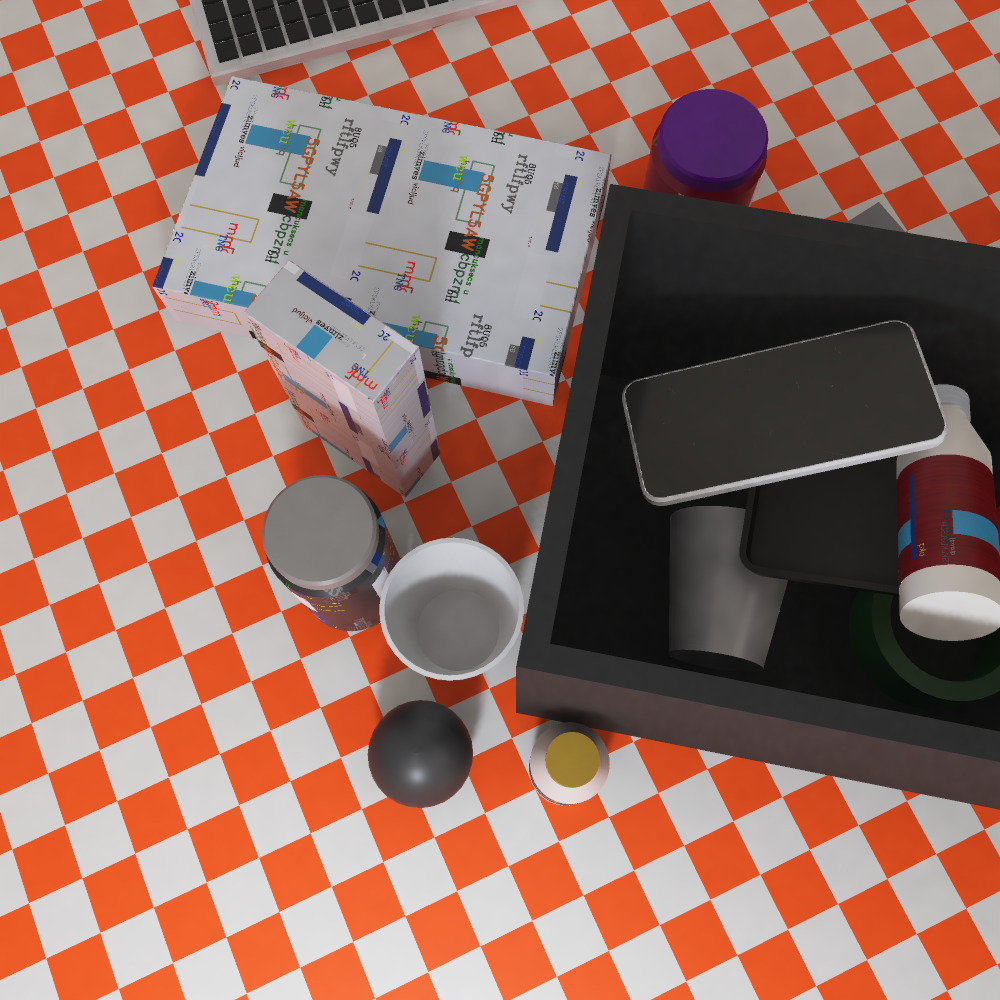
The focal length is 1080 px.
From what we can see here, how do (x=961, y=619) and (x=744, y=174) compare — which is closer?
(x=961, y=619)

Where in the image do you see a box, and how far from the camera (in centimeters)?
(393, 230), 75.1 centimeters

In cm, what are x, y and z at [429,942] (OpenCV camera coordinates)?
(-4.4, 27.5, 66.9)

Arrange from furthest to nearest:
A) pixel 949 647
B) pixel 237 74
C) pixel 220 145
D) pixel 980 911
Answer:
pixel 237 74, pixel 220 145, pixel 949 647, pixel 980 911

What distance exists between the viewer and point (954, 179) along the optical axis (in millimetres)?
819

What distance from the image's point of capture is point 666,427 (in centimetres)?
58.6

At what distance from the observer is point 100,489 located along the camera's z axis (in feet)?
2.484

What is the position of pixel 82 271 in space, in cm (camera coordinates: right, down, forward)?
(-31.3, -17.1, 80.7)

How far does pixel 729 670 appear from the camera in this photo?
0.694 meters

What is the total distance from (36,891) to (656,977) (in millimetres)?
392

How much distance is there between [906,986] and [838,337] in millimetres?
398

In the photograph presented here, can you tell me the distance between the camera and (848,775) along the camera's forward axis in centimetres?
67.0

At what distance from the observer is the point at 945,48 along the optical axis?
853 mm

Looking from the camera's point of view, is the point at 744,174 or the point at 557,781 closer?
the point at 557,781

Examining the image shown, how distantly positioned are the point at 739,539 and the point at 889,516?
8.7cm

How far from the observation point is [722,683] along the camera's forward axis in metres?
0.494

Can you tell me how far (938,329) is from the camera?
2.034ft

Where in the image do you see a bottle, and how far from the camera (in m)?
[949,532], 0.525 m

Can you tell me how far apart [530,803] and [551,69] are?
1.836ft
